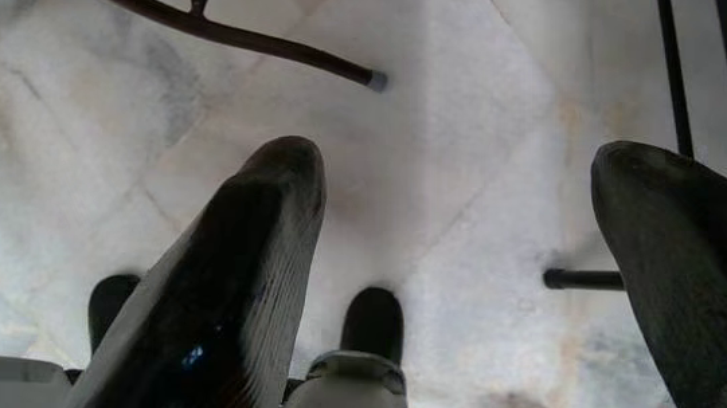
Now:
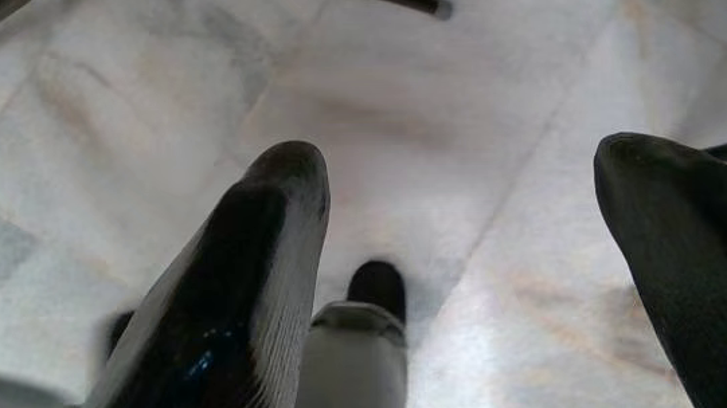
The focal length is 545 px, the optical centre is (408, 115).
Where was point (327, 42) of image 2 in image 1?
[260, 93]
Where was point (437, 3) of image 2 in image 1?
[372, 76]
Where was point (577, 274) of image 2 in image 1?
[459, 371]
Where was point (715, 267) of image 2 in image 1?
on the gripper
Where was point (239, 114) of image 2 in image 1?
[160, 149]
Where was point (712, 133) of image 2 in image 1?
hidden
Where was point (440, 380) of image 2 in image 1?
out of view
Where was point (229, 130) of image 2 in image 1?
[146, 163]
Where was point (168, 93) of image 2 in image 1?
[95, 115]
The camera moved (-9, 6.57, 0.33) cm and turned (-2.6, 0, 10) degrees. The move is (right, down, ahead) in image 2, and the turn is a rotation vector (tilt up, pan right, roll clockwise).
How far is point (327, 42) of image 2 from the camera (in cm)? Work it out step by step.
In image 1: (260, 93)
Lens distortion: small
With the camera's turn undone = (260, 93) rotated by (2.6, 0, -10) degrees = (256, 94)
Shift in x = 256 - 327 = -71 px
Pixels from centre = 256 - 408 = -152 px
Depth = (focal length × move right - pixels from centre × move ahead) / shift = (545 × (-9) - (-152) × 0.33) / (-71) = (-4905 - (-50.16)) / (-71) = -4854.84 / (-71) = 68.4 cm
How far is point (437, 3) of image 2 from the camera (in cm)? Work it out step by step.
In image 1: (372, 76)
Lens distortion: small
With the camera's turn undone = (372, 76) rotated by (2.6, 0, -10) degrees = (363, 58)
Shift in x = 363 - 437 = -74 px
Pixels from centre = 363 - 408 = -45 px
Depth = (focal length × move right - pixels from centre × move ahead) / shift = (545 × (-9) - (-45) × 0.33) / (-74) = (-4905 - (-14.85)) / (-74) = -4890.15 / (-74) = 66.1 cm
